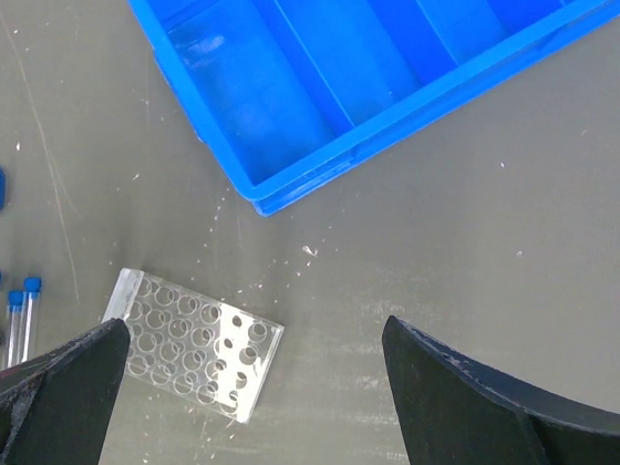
Which way should the camera pan to bring the tube rack at 194,348 to the centre of the view, right or left?
left
Suppose the tube rack at 194,348 and a cup placed at the exact middle of the image trade positions. Which way does the cup travel, right or left?
left
